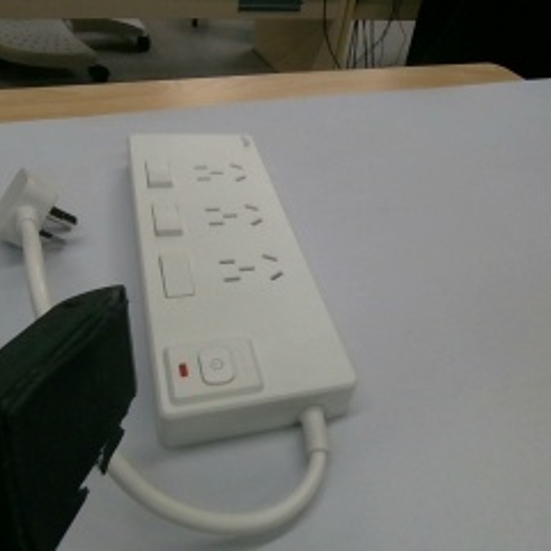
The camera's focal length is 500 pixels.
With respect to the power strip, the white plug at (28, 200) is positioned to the left in the frame.
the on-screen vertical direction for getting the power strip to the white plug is up
